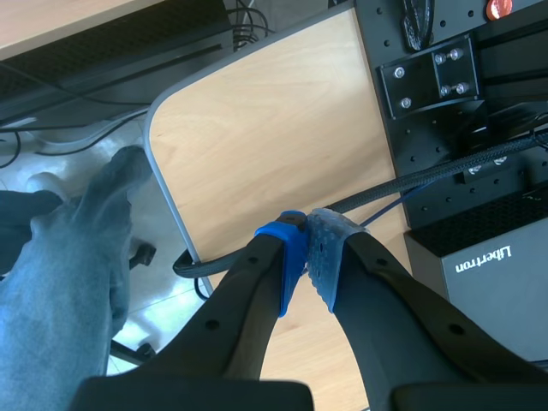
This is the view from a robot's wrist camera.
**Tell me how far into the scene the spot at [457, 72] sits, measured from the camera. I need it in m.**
0.297m

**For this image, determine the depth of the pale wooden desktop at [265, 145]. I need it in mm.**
344mm

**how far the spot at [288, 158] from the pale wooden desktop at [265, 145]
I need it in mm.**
27mm

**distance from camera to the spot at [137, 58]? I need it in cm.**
46.9cm

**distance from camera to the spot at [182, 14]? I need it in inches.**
17.7in

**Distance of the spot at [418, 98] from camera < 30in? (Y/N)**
Y

